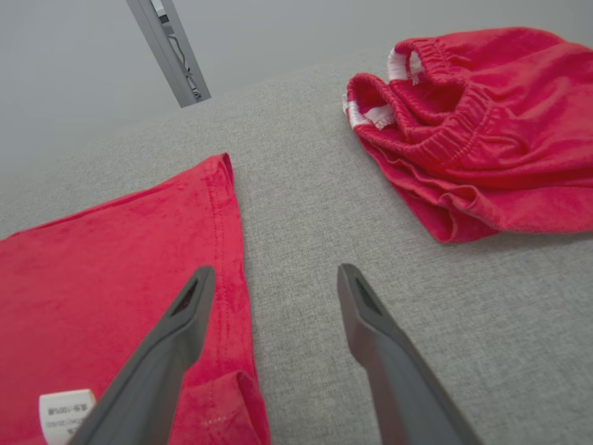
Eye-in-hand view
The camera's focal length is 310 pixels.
Of pixel x=78, y=81 and pixel x=524, y=117, the more distant from the viewpoint is pixel x=78, y=81.
The range from the camera to pixel x=453, y=290 is 13.9 centimeters.
Looking at pixel x=149, y=271 and pixel x=84, y=123, what sits nearer the lens is pixel x=149, y=271.
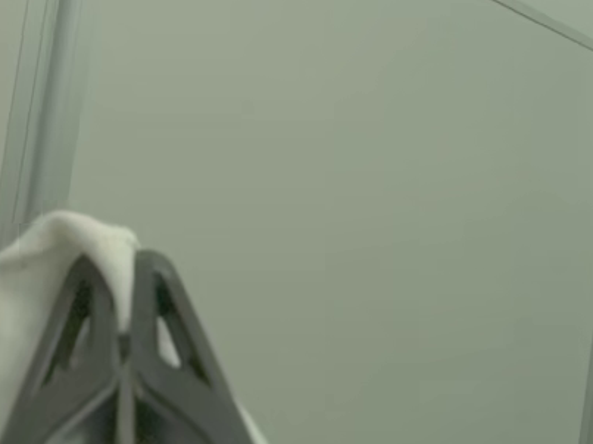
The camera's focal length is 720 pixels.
Of pixel x=309, y=194 and pixel x=537, y=284, the more distant from the viewpoint is pixel x=537, y=284.
The range from the camera to pixel x=219, y=15 is 67.3 centimeters.
Looking at pixel x=21, y=66 and pixel x=339, y=155, what sits nearer the lens is pixel x=21, y=66.
